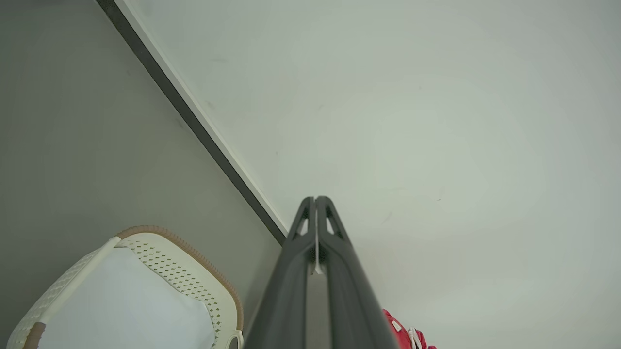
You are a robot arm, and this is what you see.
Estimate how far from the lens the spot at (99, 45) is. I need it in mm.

505

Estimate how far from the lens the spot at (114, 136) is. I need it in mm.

490

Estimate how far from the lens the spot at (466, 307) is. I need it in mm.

1049

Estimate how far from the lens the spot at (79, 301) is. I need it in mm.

321

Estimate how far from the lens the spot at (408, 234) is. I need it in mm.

835

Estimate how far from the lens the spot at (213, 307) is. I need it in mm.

486

